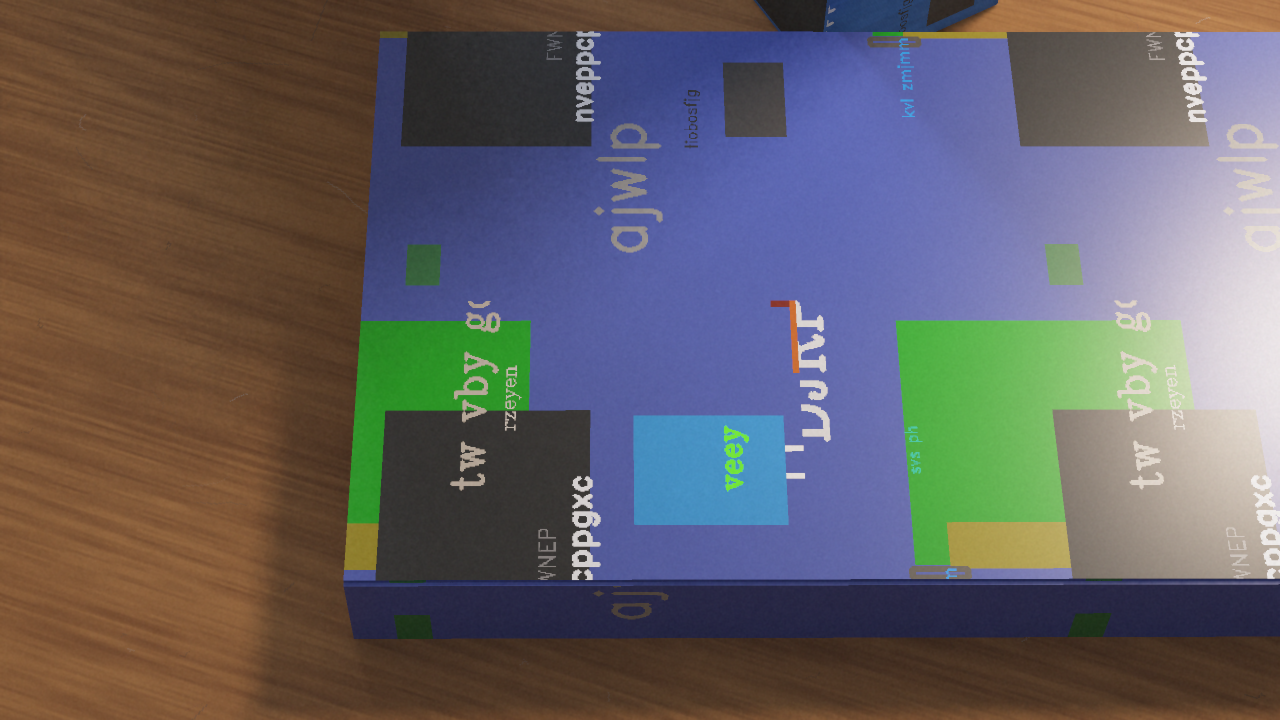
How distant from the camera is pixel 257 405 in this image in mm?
599

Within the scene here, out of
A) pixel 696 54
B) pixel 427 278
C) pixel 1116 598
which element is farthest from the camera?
pixel 696 54

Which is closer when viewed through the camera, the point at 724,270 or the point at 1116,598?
the point at 1116,598

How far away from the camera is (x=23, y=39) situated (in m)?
0.663

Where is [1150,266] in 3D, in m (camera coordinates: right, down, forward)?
(0.126, -0.023, 0.591)

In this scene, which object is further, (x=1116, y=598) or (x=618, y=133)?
(x=618, y=133)

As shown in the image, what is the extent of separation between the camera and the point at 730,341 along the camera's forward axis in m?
0.578

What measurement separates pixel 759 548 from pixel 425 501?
0.077 meters

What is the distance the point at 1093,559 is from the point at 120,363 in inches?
9.66

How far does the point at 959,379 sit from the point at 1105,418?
35 millimetres

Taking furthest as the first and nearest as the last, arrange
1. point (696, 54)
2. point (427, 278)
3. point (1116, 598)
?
point (696, 54), point (427, 278), point (1116, 598)

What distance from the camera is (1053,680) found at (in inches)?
22.03

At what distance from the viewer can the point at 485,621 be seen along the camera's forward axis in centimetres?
55.6

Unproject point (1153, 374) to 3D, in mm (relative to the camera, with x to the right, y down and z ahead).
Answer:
(123, 3, 574)

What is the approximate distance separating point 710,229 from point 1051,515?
0.112 meters

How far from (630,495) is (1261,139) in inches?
7.59

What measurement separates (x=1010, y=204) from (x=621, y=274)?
0.100 meters

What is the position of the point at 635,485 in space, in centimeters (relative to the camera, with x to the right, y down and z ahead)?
(-0.1, 2.9, 55.5)

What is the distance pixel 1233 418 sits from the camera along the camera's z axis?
0.567 meters

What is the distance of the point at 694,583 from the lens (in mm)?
543

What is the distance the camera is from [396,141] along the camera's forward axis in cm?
61.0

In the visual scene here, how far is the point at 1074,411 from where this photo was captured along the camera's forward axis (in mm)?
568
